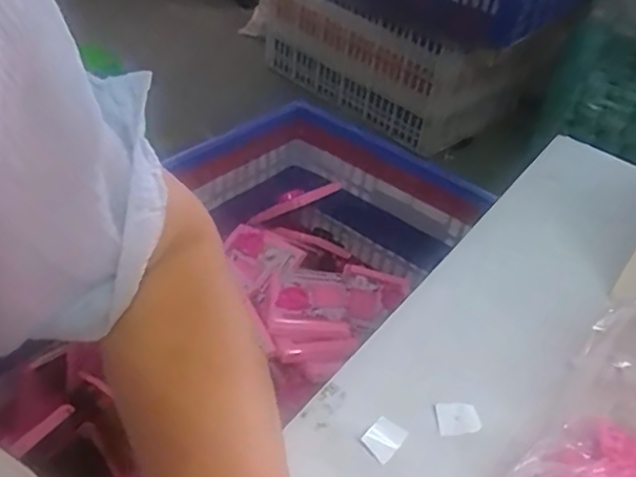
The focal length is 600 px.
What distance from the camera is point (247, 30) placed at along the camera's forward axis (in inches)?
96.70

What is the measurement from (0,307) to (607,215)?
557mm

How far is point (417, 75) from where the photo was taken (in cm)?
177.3

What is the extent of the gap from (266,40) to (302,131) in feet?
3.874

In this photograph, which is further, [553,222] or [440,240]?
[440,240]

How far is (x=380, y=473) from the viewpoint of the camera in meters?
0.342

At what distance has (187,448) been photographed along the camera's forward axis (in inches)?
10.32

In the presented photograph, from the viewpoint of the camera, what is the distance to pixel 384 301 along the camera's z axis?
1127mm

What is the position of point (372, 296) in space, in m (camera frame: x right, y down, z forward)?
(0.104, 0.111, 1.129)

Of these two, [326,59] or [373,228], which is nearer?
[373,228]

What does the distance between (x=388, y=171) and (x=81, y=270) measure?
910mm

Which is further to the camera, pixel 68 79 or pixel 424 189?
pixel 424 189

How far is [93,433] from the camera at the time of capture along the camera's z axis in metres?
0.876

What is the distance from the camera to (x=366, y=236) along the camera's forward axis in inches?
49.12

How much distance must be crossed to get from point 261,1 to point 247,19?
10.5cm

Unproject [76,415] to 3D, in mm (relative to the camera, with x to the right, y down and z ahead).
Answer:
(-360, 265, 915)

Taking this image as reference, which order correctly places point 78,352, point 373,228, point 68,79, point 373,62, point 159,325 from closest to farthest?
point 68,79 → point 159,325 → point 78,352 → point 373,228 → point 373,62

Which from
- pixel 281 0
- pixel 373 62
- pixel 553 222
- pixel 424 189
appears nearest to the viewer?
pixel 553 222

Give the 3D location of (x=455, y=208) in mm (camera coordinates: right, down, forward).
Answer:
(253, -55, 1081)

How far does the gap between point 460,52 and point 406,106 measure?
36.0 cm

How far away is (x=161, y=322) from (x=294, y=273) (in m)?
0.753

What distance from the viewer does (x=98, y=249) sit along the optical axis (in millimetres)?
266

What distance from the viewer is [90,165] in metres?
0.254
